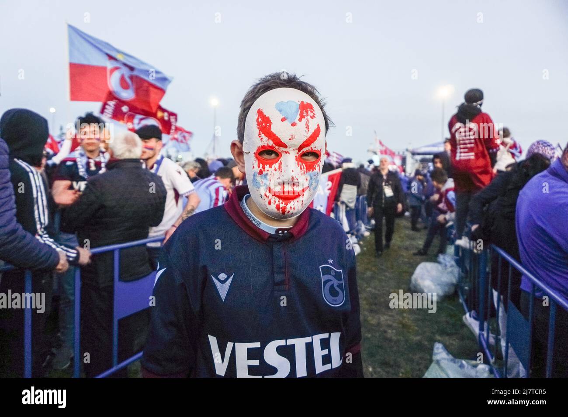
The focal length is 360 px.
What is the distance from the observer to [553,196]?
2184 mm

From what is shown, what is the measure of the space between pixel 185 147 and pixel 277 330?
53.9 feet

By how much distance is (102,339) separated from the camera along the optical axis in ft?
9.57

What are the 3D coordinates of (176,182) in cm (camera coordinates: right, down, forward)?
(-115, -27, 384)

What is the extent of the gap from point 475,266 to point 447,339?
1.06 meters

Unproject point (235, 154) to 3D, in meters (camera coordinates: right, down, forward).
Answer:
(-0.21, -0.23, 1.52)

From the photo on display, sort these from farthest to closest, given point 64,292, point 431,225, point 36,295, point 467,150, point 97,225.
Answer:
point 431,225, point 467,150, point 64,292, point 97,225, point 36,295

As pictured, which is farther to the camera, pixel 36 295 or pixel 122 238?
pixel 122 238

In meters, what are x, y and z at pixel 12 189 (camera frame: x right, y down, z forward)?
(-1.51, -0.11, 2.00)

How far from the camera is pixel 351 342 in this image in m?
1.52

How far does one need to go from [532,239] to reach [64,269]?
307 cm

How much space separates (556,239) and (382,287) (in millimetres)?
4101

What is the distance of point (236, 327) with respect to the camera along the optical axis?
1263 mm

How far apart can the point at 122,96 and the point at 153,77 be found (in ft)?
2.15

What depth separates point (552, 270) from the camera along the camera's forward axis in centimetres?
225

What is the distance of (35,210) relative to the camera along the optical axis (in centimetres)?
237

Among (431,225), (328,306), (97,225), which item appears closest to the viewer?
(328,306)

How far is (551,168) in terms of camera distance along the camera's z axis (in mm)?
2309

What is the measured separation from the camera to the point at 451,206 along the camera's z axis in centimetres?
678

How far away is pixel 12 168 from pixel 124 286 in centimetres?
126

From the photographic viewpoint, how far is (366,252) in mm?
8891

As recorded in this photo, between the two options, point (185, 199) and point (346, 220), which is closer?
point (185, 199)
